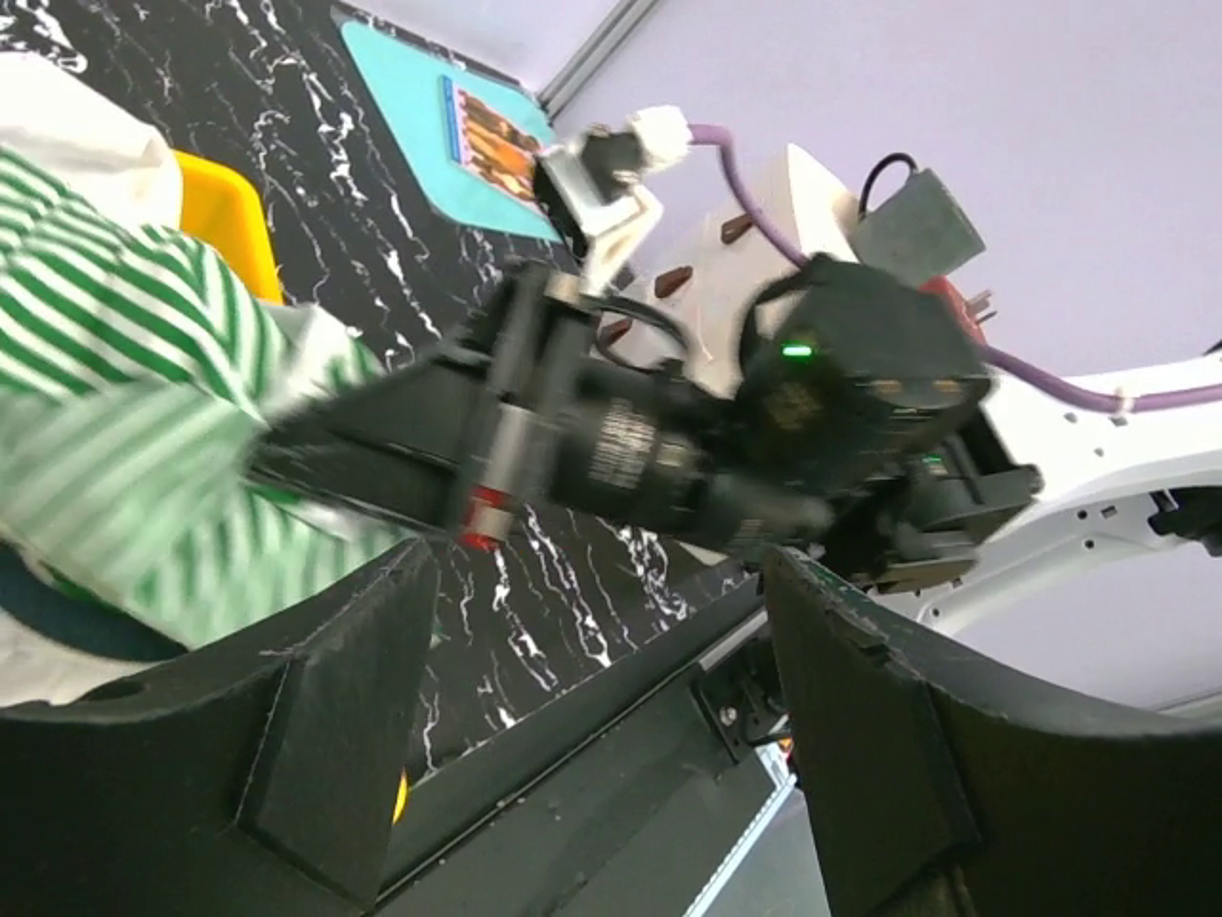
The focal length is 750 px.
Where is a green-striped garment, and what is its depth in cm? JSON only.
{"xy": [146, 367], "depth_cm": 21.1}
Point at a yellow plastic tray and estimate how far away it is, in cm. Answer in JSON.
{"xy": [222, 209], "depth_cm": 42.9}
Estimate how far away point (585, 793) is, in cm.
46.4
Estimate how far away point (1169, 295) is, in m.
0.711
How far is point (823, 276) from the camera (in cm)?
21.9
